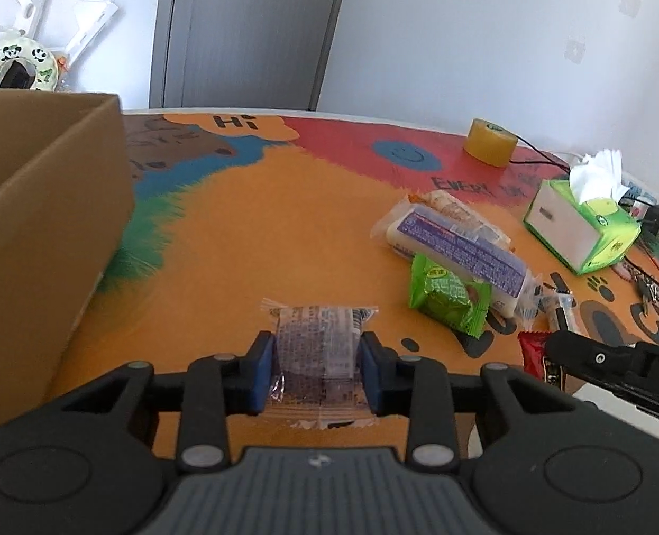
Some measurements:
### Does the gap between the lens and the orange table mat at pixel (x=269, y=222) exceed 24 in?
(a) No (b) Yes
a

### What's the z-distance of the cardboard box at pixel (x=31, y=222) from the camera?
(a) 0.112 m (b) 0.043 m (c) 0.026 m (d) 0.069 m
a

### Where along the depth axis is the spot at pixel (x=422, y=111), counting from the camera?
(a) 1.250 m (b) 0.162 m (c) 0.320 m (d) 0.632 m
a

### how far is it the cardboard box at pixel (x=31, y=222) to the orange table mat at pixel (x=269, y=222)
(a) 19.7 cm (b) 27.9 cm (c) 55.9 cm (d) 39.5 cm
a

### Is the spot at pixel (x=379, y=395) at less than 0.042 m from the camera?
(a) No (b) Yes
a

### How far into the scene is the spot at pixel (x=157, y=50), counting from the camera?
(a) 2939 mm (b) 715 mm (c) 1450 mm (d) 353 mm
c

